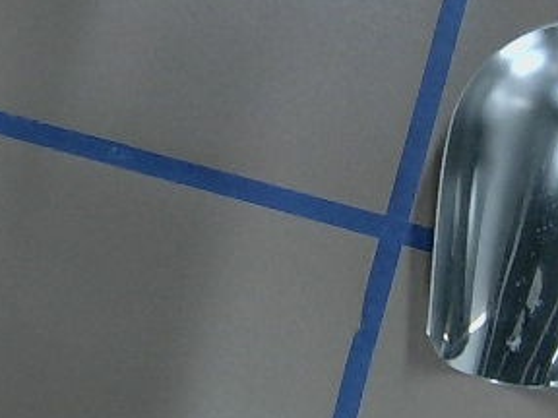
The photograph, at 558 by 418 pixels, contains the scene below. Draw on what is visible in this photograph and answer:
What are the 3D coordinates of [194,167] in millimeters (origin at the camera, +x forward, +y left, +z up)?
(378, 36, 18)

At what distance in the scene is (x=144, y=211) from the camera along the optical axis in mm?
377

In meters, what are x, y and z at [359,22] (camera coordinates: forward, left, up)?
(0.383, -0.034, 0.080)

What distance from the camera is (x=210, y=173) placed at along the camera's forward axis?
14.90 inches

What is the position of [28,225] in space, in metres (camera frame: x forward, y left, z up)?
(0.375, 0.106, -0.007)

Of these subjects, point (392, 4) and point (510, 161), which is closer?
point (510, 161)

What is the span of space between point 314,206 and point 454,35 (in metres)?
0.094

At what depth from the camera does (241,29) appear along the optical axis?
381 millimetres

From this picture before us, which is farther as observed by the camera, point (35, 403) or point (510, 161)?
point (35, 403)

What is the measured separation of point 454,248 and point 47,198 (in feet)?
0.555

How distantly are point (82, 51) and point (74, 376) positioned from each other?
13.8 centimetres

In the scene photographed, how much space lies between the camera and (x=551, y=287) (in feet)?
1.146

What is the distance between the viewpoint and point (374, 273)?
14.95 inches

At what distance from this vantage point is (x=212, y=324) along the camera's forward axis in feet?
1.234

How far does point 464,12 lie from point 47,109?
0.183 metres

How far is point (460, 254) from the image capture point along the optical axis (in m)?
0.357

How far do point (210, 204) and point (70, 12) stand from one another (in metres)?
0.102

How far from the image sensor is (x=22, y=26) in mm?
377

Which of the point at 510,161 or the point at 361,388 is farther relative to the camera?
the point at 361,388

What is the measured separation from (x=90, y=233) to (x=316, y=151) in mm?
102

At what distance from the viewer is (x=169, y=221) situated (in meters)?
0.377
